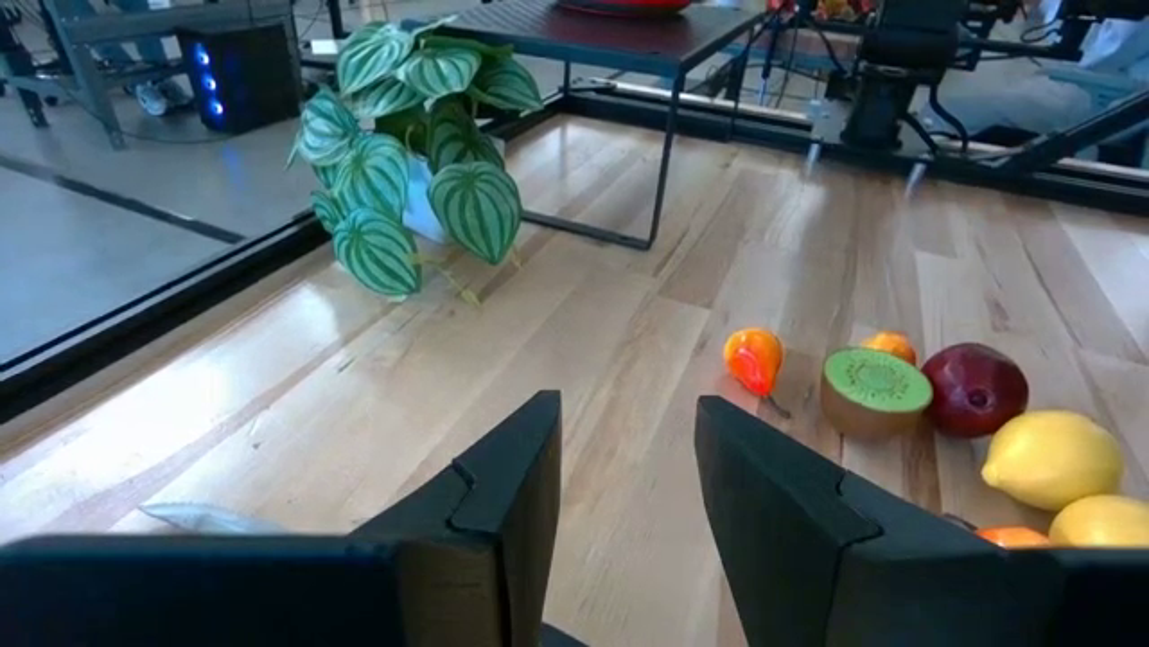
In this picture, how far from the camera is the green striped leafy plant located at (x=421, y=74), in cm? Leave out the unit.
36.0

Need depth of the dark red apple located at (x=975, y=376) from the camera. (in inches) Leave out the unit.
11.1

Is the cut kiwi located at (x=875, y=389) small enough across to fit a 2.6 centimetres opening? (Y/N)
N

